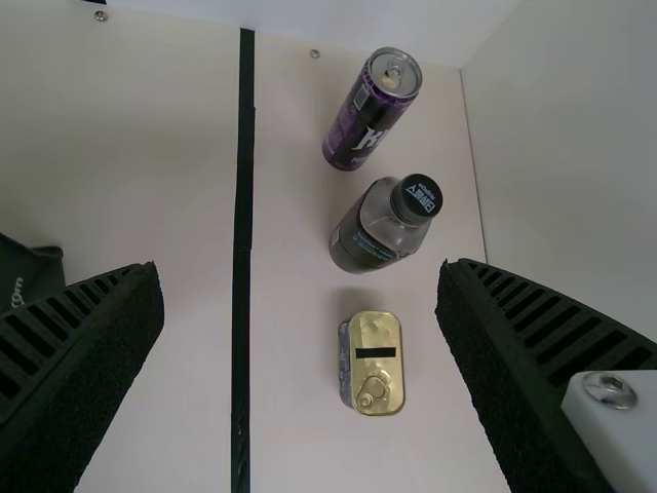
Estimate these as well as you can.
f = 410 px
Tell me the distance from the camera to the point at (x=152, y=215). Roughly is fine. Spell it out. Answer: Forty-two centimetres
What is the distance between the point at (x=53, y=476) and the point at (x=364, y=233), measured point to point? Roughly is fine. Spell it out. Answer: Thirty-one centimetres
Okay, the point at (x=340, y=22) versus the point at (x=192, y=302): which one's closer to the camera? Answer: The point at (x=192, y=302)
